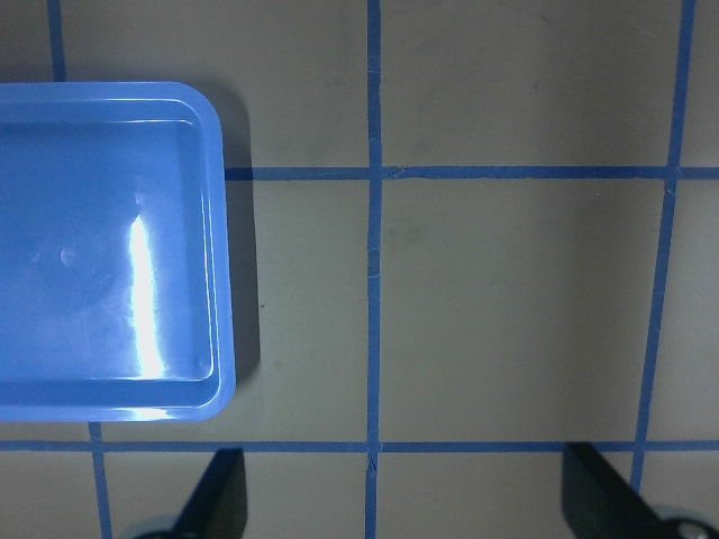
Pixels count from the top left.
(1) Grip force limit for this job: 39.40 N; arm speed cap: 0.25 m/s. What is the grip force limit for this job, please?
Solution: 39.40 N
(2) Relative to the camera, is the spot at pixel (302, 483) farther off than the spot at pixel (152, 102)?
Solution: Yes.
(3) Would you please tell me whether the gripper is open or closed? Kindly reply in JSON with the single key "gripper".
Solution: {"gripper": "open"}
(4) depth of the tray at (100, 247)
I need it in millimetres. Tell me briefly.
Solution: The tray at (100, 247) is at a depth of 429 millimeters.
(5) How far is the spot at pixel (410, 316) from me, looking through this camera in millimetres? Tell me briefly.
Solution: The spot at pixel (410, 316) sits 443 millimeters from the camera.
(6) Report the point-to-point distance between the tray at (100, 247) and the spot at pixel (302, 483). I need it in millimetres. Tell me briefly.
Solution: Straight-line distance, the tray at (100, 247) to the spot at pixel (302, 483): 271 millimeters.
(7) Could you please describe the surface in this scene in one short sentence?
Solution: It is a flat, greyish-beige surface marked with a grid of blue lines.
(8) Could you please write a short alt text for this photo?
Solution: A robot gripper's view of a shiny blue tray on a surface marked with a grid of blue lines.
